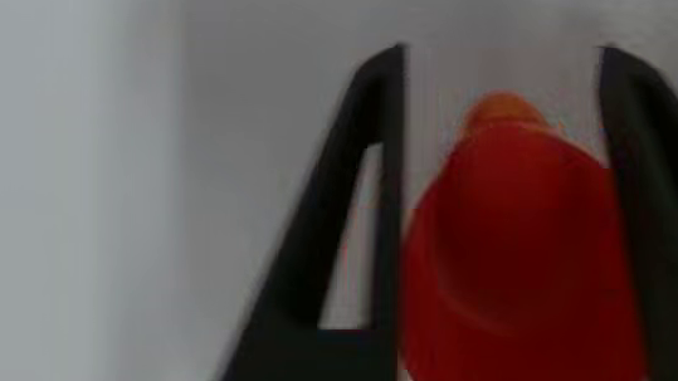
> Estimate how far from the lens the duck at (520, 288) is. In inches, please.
Approximately 4.2 in.
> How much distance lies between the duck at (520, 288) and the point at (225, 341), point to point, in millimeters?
Approximately 72 mm.
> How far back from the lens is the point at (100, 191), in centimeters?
Approximately 17.2 cm.
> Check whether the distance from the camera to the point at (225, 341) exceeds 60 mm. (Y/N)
Y.
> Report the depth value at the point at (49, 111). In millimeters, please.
Approximately 178 mm.
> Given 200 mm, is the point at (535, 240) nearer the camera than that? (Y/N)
Y.
